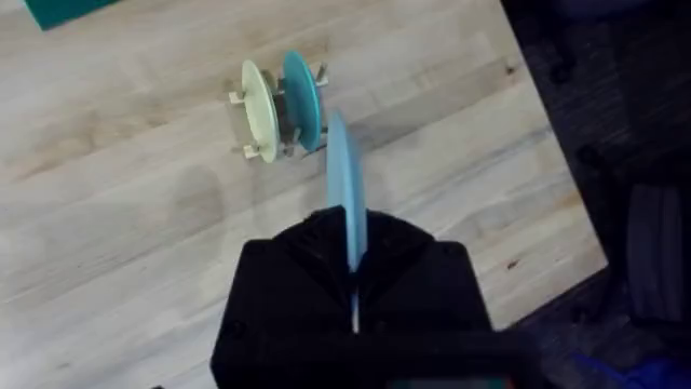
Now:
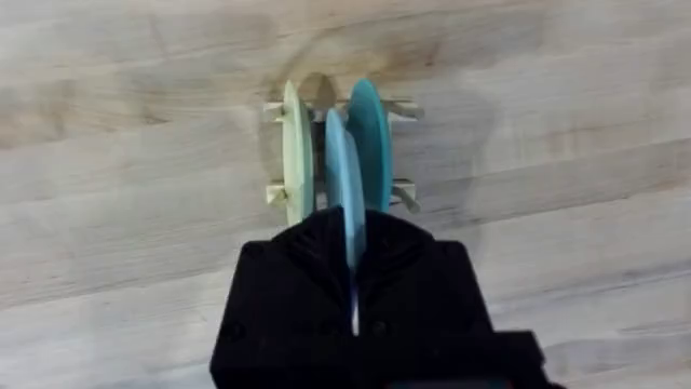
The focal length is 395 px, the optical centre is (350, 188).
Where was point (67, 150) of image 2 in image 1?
[98, 158]
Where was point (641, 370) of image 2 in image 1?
[531, 218]
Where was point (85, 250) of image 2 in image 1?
[122, 228]
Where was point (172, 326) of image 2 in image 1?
[197, 273]
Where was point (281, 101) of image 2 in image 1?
[239, 89]
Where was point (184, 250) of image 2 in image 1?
[194, 210]
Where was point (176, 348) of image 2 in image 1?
[204, 290]
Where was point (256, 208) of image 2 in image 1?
[239, 166]
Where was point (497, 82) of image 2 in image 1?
[370, 53]
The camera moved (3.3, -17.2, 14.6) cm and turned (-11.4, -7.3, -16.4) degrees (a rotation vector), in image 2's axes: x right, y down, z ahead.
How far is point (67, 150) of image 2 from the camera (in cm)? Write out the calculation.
In image 1: (98, 158)
Lens distortion: small
Corrected for the turn = (98, 158) rotated by (11.4, 7.3, 16.4) degrees = (182, 19)
Parallax in y = 19 - 150 = -131 px
Pixels from centre = 19 - 188 = -169 px
Depth = (focal length · move down - pixels from centre · move ahead) / parallax = (395 · (-17.2) - (-169) · 14.6) / (-131) = (-6794 - (-2467.4)) / (-131) = -4326.6 / (-131) = 33.0 cm
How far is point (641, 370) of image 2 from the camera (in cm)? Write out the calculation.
In image 1: (531, 218)
Lens distortion: small
Corrected for the turn = (531, 218) rotated by (11.4, 7.3, 16.4) degrees = (588, 200)
Parallax in y = 200 - 370 = -170 px
Pixels from centre = 200 - 188 = 12 px
Depth = (focal length · move down - pixels from centre · move ahead) / parallax = (395 · (-17.2) - 12 · 14.6) / (-170) = (-6794 - 175.2) / (-170) = -6969.2 / (-170) = 41.0 cm
